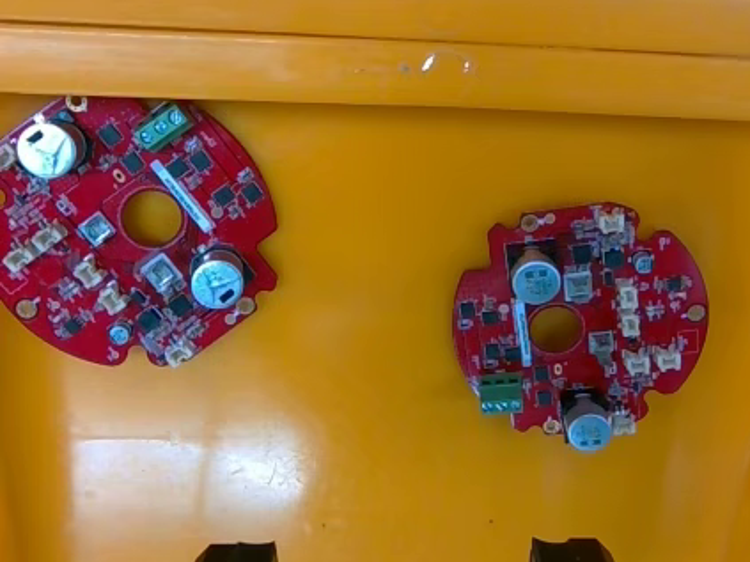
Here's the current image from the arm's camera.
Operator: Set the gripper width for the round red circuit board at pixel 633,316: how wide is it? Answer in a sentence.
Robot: Edge to edge, the round red circuit board at pixel 633,316 spans 9.0 cm.
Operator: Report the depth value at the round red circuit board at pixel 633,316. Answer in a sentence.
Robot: Judging by eye, the round red circuit board at pixel 633,316 is 24.4 cm from the camera.
